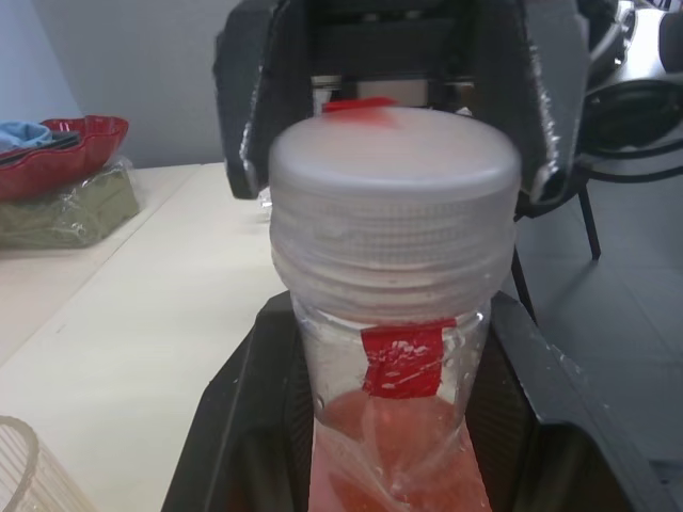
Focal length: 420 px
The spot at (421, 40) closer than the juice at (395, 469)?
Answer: nope
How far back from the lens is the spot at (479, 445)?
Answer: about 70 millimetres
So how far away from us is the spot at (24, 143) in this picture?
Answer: about 495 millimetres
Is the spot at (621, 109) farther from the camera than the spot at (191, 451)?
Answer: yep
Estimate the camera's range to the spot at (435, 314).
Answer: about 56 millimetres
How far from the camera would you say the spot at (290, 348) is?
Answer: about 64 millimetres
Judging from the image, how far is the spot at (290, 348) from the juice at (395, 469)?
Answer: about 31 millimetres
